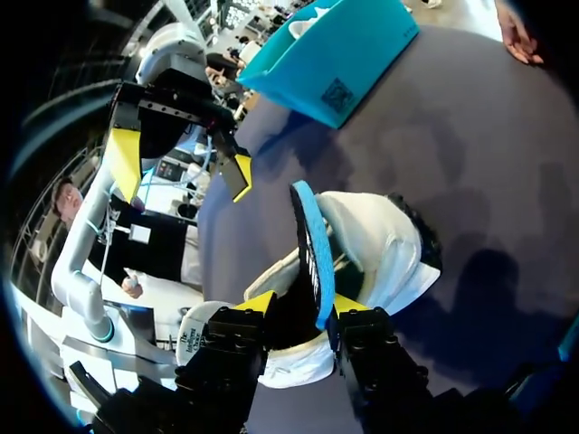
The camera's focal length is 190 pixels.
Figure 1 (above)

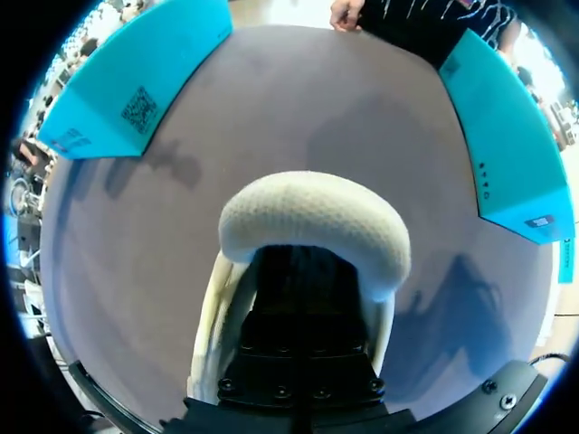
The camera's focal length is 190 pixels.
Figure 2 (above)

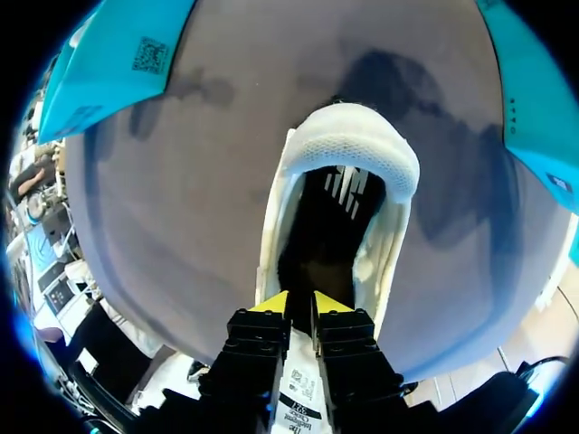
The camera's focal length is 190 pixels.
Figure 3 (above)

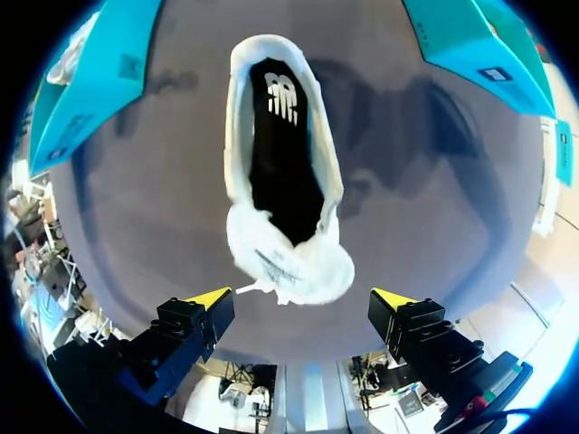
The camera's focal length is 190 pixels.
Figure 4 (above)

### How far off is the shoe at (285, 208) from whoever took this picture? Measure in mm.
221

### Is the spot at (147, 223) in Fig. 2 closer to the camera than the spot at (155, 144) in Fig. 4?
Yep.

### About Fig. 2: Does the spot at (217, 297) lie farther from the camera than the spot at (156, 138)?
Nope.

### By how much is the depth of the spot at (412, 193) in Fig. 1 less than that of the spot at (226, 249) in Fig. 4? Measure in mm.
87

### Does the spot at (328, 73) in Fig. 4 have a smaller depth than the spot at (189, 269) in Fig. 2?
Nope.

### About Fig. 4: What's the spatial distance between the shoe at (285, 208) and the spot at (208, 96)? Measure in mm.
174

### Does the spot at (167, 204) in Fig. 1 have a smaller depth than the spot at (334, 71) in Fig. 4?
Nope.

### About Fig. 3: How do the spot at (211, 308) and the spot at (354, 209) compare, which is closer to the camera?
spot at (354, 209)

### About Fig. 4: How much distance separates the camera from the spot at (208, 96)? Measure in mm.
175

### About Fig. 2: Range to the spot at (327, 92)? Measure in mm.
176

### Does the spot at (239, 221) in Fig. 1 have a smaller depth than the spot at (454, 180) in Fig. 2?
Nope.

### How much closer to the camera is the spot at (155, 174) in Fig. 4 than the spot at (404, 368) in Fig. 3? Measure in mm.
100

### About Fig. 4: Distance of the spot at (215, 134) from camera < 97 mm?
Nope.

